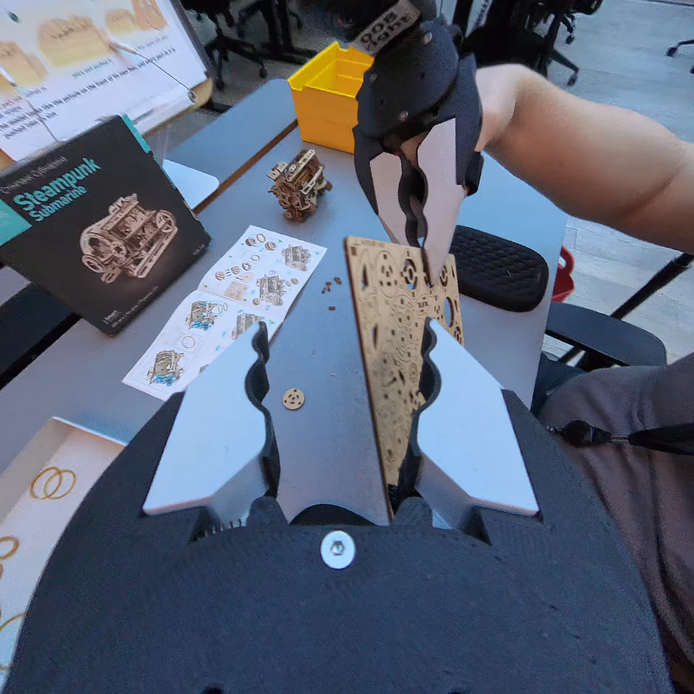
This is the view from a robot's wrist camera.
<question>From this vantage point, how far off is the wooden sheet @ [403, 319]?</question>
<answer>Around 17.6 centimetres.</answer>
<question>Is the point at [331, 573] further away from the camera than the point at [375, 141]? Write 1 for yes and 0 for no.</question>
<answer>0</answer>
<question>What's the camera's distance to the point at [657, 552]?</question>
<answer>Around 26.6 centimetres.</answer>
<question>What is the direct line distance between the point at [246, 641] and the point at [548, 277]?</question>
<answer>Around 51.9 centimetres.</answer>
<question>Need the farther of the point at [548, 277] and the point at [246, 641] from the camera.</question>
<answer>The point at [548, 277].</answer>
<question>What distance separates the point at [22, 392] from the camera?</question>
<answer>Around 34.7 centimetres.</answer>
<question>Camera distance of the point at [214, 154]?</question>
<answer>Around 59.0 centimetres.</answer>
